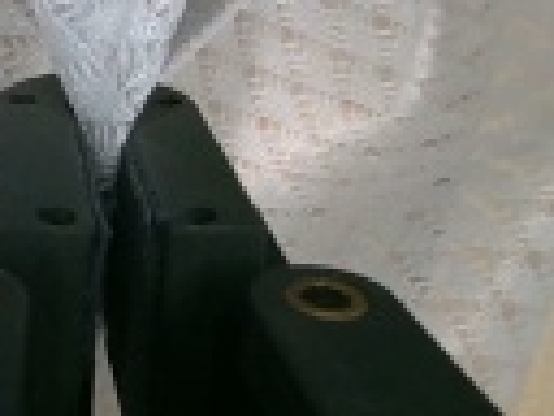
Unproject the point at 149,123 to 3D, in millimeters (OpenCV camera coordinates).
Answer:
(-13, -9, 96)

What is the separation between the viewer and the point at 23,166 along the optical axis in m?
0.087

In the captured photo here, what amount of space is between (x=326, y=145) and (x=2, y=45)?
1.96 inches

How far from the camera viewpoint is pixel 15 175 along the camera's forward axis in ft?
0.280

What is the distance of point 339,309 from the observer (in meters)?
0.077

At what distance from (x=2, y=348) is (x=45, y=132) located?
0.034 meters

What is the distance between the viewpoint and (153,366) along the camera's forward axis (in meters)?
0.081

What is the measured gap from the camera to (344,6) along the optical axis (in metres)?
0.144

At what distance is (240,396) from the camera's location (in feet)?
0.266

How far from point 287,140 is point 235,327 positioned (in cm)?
6.4

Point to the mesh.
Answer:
[106,49]

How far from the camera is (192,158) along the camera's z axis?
3.55 inches

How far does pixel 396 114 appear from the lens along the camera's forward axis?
149 mm

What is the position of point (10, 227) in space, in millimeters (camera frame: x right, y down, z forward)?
(-22, 2, 78)
